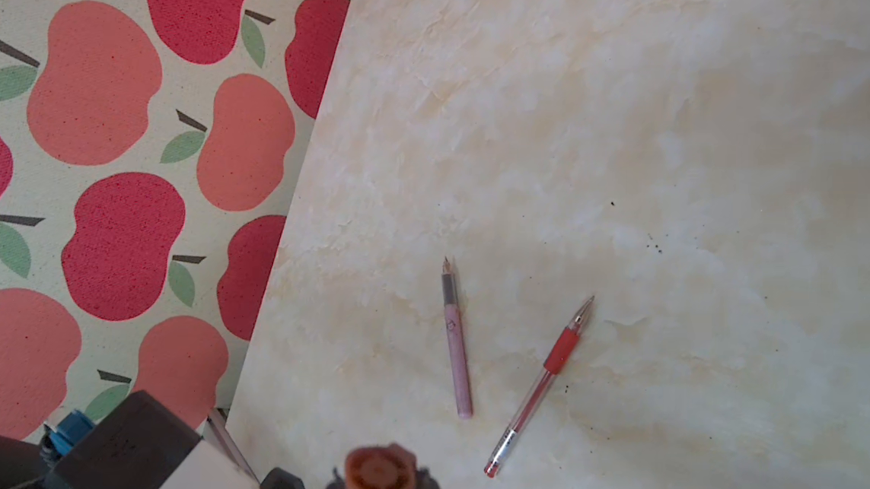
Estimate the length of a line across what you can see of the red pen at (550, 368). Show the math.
True size: about 13.8 cm
Opposite edges: (487, 475), (593, 298)
Apparent size = sqrt((593 - 487)^2 + (475 - 298)^2) = 206 px
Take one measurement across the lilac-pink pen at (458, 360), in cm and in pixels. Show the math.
True size: about 12.4 cm
Opposite edges: (445, 258), (466, 418)
Apparent size = sqrt((466 - 445)^2 + (418 - 258)^2) = 161 px
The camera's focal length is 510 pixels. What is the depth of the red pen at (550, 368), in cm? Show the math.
Distance = focal length * true size / apparent size = 510 * 13.8 / 206 = 34.2 cm
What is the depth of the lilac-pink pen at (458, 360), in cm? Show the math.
Distance = focal length * true size / apparent size = 510 * 12.4 / 161 = 39.3 cm
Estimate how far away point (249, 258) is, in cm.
77.1
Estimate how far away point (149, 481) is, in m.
0.130
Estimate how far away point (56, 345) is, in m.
0.644
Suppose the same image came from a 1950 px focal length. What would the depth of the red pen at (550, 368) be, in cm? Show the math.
Distance = focal length * true size / apparent size = 1950 * 13.8 / 206 = 130.6 cm
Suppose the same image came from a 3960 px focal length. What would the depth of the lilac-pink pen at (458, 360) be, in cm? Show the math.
Distance = focal length * true size / apparent size = 3960 * 12.4 / 161 = 305.0 cm
